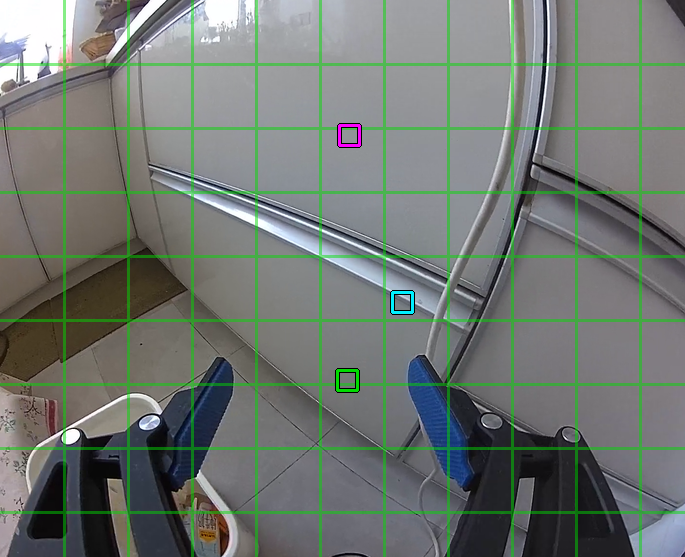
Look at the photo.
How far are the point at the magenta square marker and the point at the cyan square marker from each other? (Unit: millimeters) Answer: ~154 mm
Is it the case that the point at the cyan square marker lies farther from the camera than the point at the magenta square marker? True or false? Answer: true
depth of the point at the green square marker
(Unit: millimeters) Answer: ~394 mm
